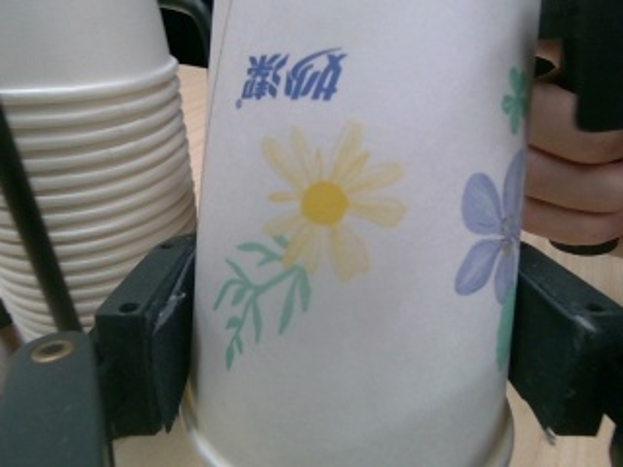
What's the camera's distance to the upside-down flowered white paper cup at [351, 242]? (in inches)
2.0 inches.
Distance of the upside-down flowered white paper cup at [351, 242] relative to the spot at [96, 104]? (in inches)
3.4 inches.
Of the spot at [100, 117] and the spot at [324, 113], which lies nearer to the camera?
The spot at [324, 113].
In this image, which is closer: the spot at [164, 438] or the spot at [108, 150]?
The spot at [108, 150].
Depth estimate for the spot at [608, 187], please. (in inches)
5.5 inches.
